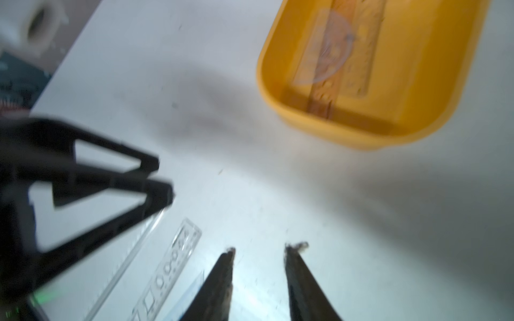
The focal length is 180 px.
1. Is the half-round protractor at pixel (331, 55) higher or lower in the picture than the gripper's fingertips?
higher
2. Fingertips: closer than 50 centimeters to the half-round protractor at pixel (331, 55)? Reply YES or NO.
YES
